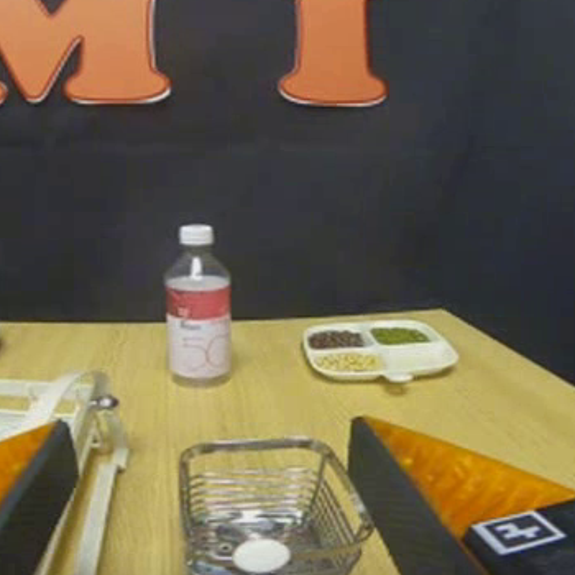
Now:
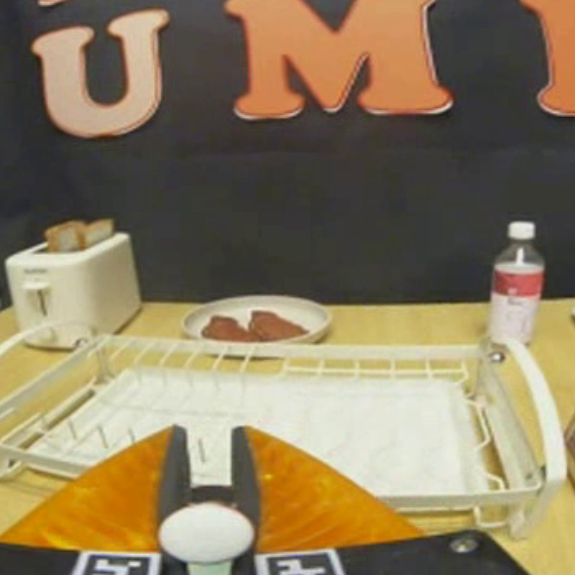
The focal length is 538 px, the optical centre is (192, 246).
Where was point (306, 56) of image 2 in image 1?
[16, 42]
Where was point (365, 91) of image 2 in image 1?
[73, 78]
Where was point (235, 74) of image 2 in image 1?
out of view
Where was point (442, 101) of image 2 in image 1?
[159, 88]
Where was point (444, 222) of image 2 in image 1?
[159, 227]
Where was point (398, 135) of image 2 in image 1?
[112, 128]
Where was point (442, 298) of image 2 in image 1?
[157, 315]
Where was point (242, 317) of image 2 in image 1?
out of view
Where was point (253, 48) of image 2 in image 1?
out of view
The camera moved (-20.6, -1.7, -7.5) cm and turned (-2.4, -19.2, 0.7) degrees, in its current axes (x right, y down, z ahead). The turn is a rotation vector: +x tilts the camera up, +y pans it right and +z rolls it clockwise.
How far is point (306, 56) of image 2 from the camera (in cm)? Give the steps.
Same point in image 1: (16, 42)
Lens distortion: too large to triangulate
Depth ≈ 83.4 cm
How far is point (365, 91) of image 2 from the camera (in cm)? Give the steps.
Same point in image 1: (73, 78)
Lens distortion: too large to triangulate
Depth ≈ 81.0 cm
